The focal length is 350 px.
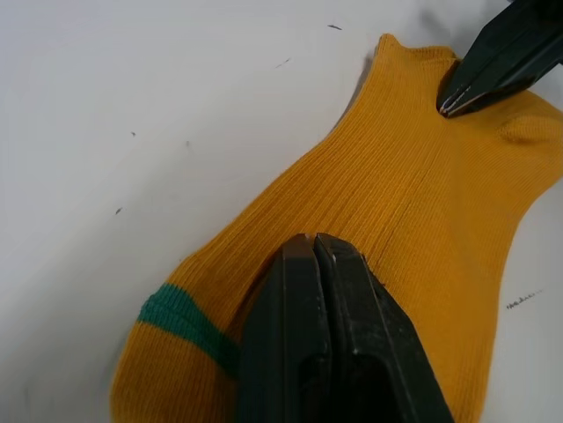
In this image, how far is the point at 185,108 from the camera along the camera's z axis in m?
0.125

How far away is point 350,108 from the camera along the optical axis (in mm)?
134

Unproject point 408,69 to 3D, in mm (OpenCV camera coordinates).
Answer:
(57, -64, 156)

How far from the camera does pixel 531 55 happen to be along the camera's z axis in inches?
5.65

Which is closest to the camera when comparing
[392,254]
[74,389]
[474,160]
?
[74,389]

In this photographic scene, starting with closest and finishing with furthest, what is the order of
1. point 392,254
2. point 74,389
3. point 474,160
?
point 74,389
point 392,254
point 474,160

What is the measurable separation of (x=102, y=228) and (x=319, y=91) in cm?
10.2

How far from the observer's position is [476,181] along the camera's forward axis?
5.40 inches

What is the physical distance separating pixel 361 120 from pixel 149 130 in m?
0.076

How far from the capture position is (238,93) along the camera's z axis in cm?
13.5

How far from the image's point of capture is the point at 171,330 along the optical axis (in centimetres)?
7.6

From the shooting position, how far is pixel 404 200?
0.381 ft

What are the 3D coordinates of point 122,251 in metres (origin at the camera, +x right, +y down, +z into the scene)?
(-0.043, 0.011, 0.092)

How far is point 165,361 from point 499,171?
143 millimetres

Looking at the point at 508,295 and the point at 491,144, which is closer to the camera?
the point at 508,295

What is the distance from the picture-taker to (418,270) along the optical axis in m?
0.106

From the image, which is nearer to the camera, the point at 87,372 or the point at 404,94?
the point at 87,372

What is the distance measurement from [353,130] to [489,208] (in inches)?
2.39

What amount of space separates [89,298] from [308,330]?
0.190ft

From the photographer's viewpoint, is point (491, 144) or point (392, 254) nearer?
point (392, 254)

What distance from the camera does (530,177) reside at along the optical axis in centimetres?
14.5

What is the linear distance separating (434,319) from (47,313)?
0.102 metres

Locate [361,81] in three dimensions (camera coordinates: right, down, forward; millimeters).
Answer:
(36, -59, 159)
